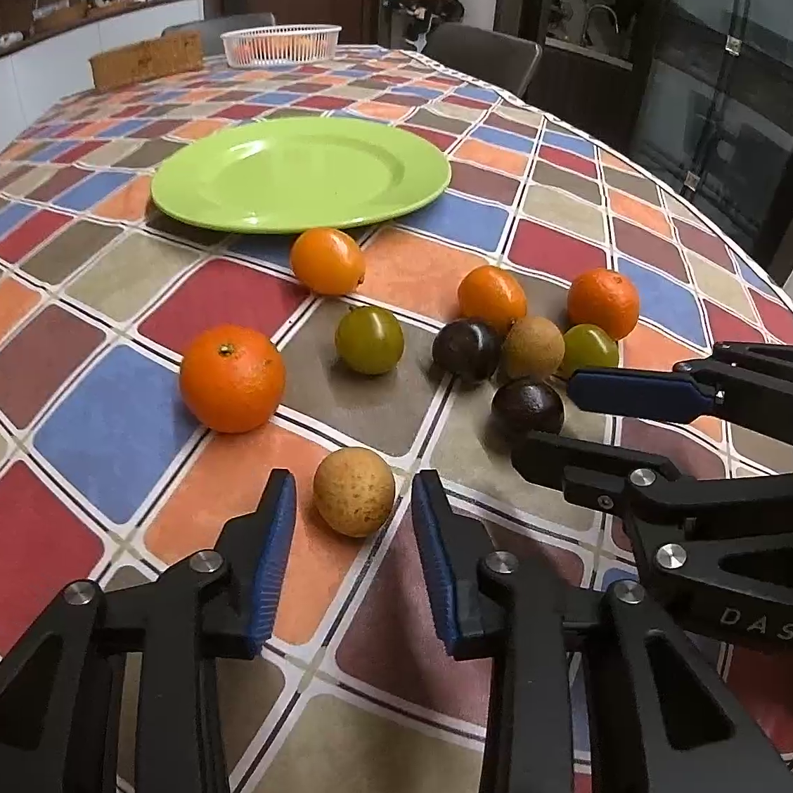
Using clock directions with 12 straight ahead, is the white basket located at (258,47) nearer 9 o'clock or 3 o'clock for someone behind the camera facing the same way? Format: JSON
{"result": "9 o'clock"}

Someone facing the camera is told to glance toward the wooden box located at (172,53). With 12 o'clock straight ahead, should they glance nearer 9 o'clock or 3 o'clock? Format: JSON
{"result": "3 o'clock"}

